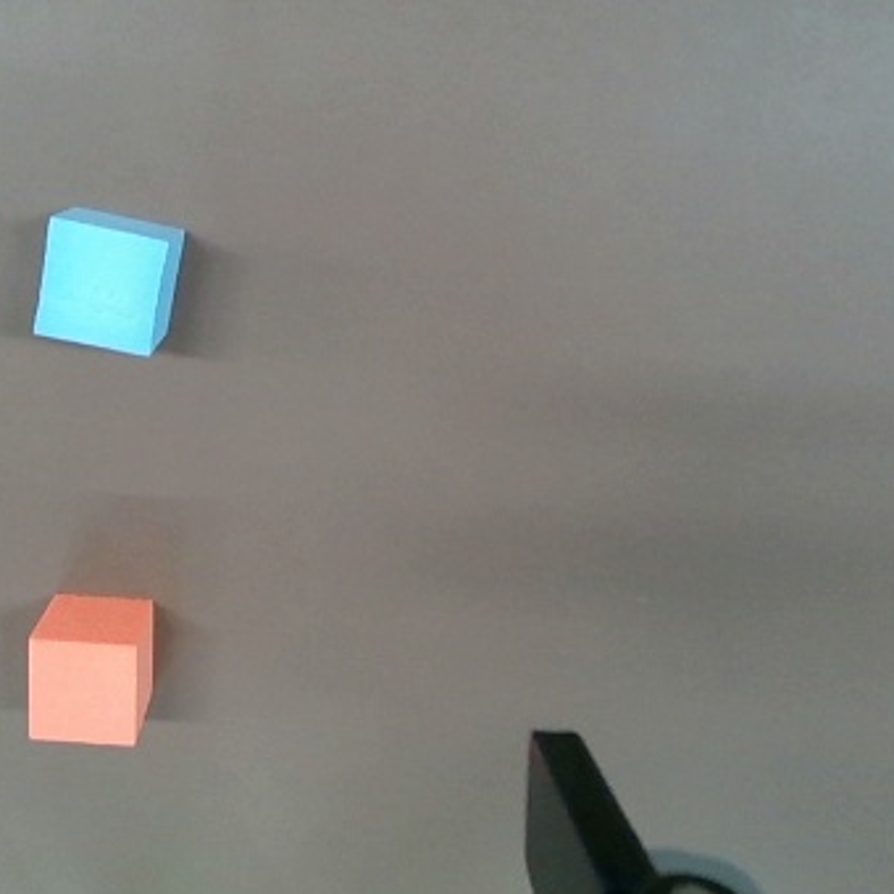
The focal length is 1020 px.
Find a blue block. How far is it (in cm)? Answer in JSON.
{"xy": [109, 266], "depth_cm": 50.9}
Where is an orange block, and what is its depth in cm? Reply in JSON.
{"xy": [93, 642], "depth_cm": 56.1}
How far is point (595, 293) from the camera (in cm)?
56.9
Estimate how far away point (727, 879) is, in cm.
66.0
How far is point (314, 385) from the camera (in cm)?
58.3
